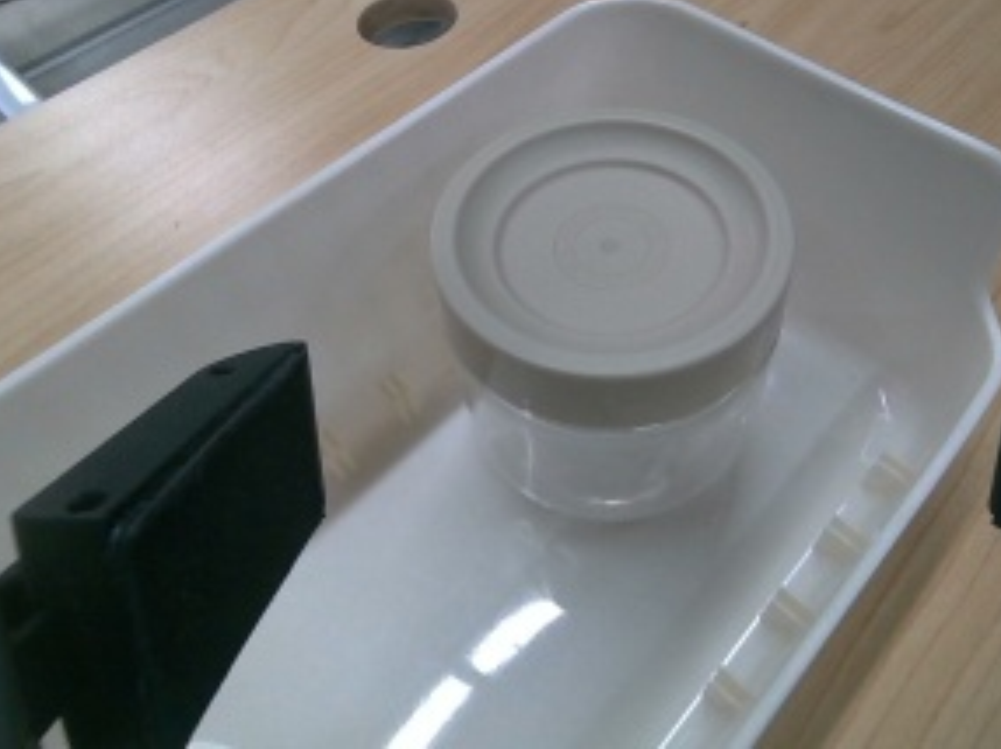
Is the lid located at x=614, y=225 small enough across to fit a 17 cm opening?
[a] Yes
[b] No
a
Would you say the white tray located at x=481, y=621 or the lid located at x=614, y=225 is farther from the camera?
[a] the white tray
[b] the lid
a
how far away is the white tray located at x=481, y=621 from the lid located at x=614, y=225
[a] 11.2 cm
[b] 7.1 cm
a
